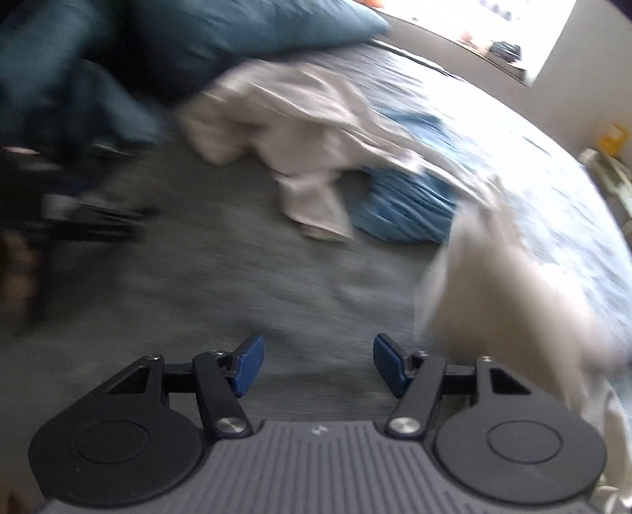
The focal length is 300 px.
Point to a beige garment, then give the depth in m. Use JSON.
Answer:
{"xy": [300, 131], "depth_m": 0.356}

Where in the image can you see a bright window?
(474, 23)

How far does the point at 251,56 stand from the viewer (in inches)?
20.34

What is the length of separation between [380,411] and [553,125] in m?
2.186

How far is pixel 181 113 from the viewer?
0.341m

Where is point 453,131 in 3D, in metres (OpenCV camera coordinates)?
(0.305, -0.319, 0.570)

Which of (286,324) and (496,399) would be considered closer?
(496,399)

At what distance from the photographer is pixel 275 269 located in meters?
0.283

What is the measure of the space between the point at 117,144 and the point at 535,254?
66.8 centimetres

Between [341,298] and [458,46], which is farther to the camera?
[458,46]

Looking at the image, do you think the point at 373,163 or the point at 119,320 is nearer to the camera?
the point at 119,320

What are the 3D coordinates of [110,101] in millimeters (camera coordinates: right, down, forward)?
(-285, -230, 271)

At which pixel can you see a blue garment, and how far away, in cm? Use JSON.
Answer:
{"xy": [402, 209], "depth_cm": 35.5}

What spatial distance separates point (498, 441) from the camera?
48mm

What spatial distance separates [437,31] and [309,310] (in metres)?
2.014

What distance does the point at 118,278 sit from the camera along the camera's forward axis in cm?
22.8

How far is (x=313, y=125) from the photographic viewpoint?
0.358 meters

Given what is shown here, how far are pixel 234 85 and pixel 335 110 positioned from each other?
0.484 feet

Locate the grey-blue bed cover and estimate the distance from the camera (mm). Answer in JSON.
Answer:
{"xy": [221, 276], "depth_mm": 261}

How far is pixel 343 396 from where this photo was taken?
0.227 metres

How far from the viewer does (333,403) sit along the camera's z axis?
0.728 ft
